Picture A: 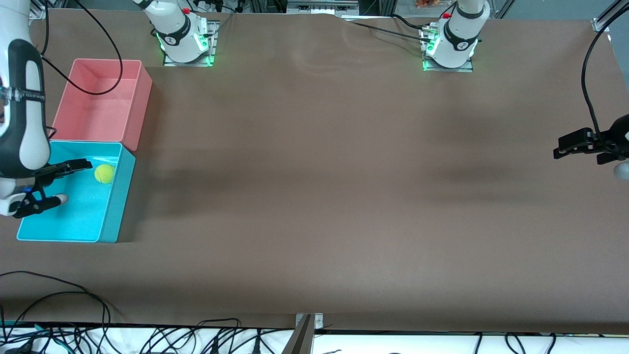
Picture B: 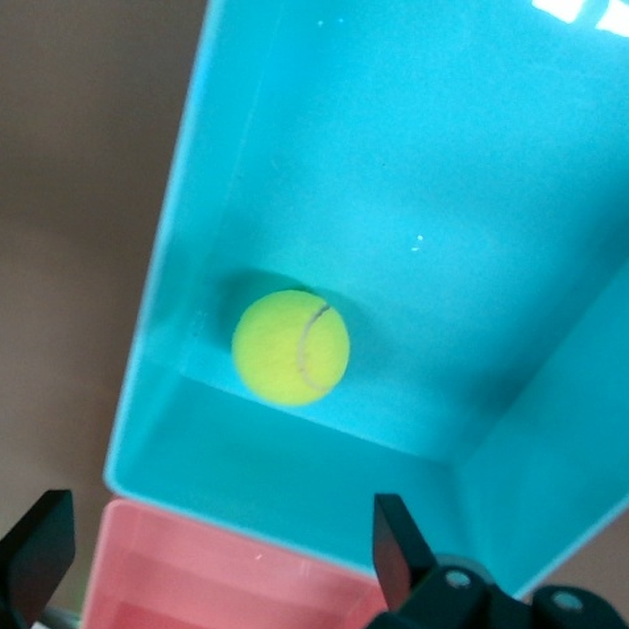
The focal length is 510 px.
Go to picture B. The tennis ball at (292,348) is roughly 6.4 centimeters across.
